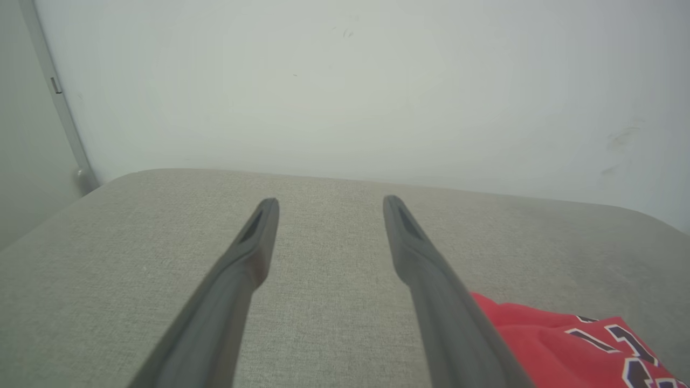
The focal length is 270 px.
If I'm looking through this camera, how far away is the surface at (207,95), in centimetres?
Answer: around 60.6 cm
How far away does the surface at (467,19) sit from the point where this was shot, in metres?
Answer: around 0.544 m
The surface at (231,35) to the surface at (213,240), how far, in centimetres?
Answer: around 45.7 cm
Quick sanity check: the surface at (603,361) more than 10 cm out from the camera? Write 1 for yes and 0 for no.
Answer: 1
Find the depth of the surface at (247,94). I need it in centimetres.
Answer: around 60.5 cm
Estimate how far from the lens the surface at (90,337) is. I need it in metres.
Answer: around 0.203 m
